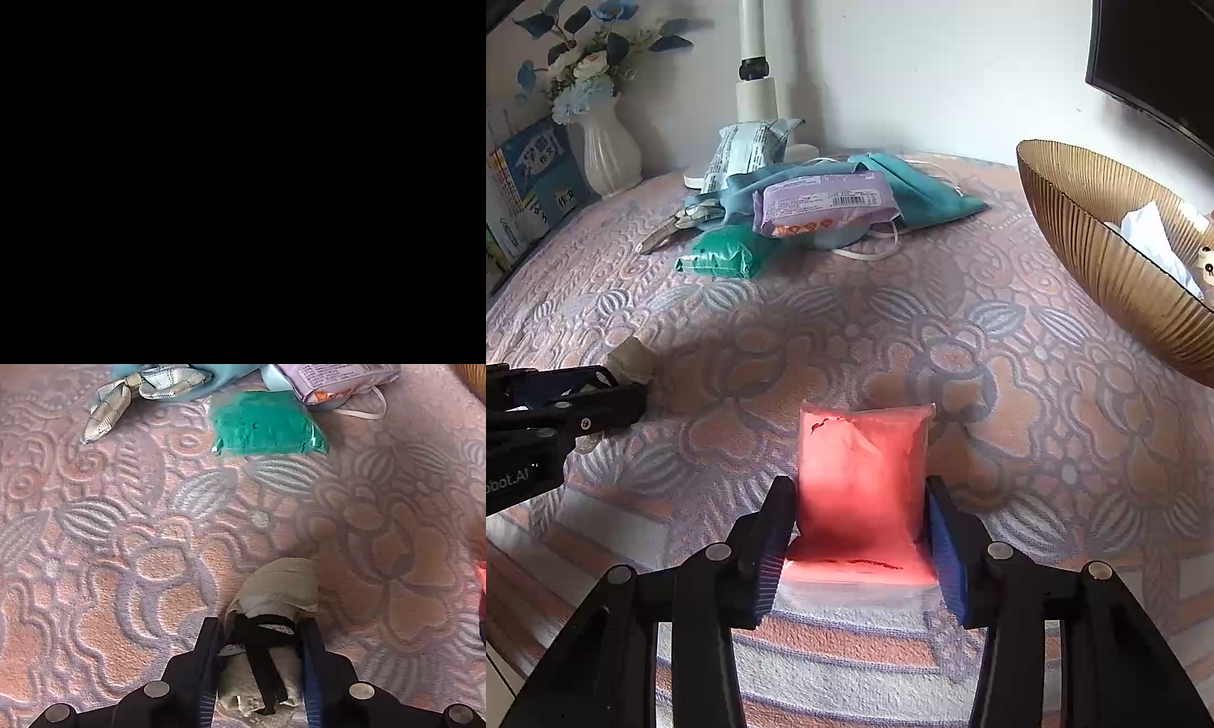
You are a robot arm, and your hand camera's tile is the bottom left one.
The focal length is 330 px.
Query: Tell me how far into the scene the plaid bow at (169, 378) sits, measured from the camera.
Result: The plaid bow at (169, 378) sits about 16.5 centimeters away.
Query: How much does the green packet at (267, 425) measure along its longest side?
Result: I'd guess 5.2 centimeters.
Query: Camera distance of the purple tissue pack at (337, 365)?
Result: Close to 16.4 centimeters.
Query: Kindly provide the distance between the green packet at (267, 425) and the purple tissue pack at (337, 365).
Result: Roughly 5.9 centimeters in a straight line.
